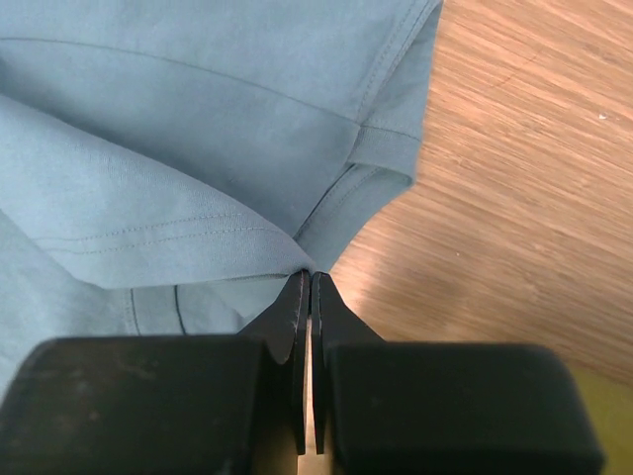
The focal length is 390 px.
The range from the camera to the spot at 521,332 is 23.0 cm.
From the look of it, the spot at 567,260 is 22.8 cm from the camera.
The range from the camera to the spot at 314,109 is 19.8 cm.
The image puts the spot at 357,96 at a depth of 20.0 cm.
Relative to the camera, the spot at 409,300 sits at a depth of 22.2 cm.
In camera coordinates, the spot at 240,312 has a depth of 20.4 cm.
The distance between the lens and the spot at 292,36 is 19.4 cm.
